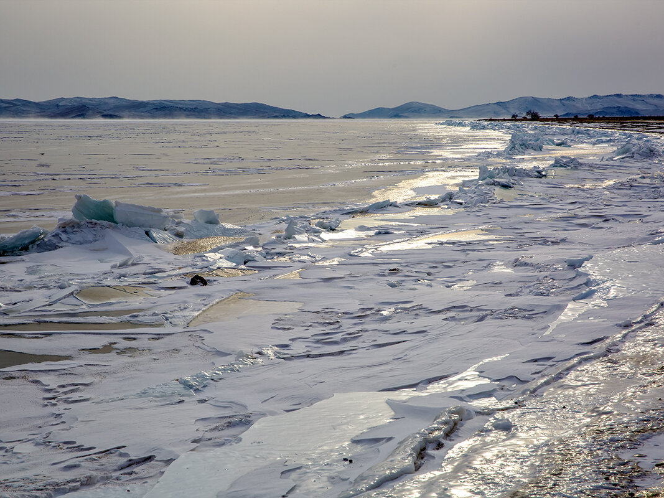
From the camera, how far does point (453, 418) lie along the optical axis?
8.56 ft

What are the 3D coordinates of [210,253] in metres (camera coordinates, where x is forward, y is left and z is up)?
(6.76, 1.60, -0.06)

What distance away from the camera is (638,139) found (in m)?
27.1

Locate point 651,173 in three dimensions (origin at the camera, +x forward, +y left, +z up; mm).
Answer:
(14196, -8792, 2067)

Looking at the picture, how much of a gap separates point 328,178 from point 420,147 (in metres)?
17.1

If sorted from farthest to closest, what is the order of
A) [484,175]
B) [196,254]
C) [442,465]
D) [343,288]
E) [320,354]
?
[484,175], [196,254], [343,288], [320,354], [442,465]

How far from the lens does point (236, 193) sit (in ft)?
40.6

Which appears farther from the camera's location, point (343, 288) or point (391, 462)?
point (343, 288)

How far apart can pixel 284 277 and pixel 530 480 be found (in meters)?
4.01

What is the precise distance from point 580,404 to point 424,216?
22.0 feet

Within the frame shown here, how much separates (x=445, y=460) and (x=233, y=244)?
545 centimetres

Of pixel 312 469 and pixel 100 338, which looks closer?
pixel 312 469

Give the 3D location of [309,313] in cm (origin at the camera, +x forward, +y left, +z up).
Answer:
(466, 20, -58)

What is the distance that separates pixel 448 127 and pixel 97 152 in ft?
204

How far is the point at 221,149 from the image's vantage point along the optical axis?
1095 inches

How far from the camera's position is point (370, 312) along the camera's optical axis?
15.1 ft

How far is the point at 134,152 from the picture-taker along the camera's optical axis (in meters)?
25.8

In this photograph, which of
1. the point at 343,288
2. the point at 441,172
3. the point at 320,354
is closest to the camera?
the point at 320,354

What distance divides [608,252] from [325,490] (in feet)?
16.5

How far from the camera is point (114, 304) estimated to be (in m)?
4.95

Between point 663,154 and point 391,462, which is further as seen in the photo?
point 663,154

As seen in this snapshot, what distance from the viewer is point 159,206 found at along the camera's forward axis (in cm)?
1042

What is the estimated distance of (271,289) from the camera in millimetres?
5368
